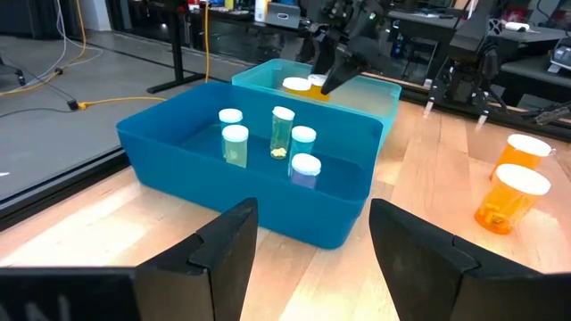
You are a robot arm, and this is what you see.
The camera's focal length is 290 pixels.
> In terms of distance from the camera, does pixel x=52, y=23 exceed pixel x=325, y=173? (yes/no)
Yes.
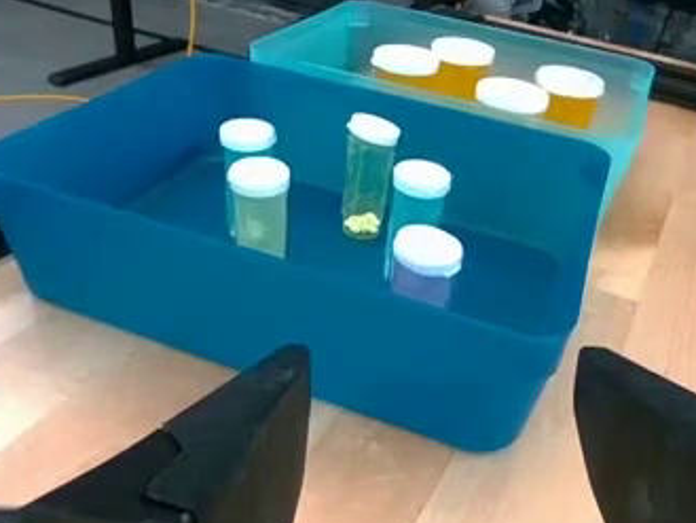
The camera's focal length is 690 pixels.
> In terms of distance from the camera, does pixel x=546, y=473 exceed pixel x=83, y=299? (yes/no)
No.
